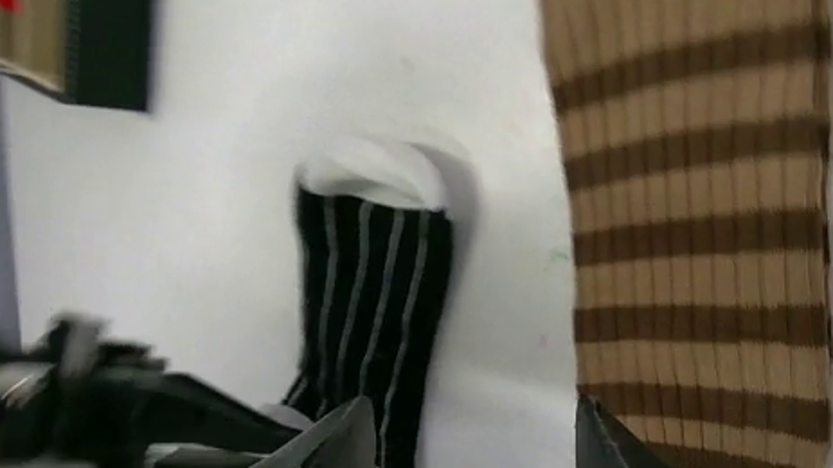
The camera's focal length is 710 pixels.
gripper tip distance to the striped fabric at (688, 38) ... 124 mm
